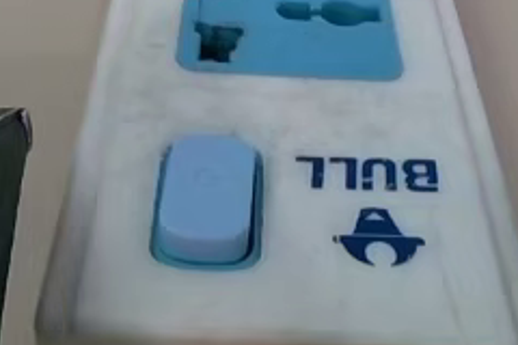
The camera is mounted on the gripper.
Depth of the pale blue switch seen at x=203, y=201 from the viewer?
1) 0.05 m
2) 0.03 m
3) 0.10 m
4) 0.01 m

3

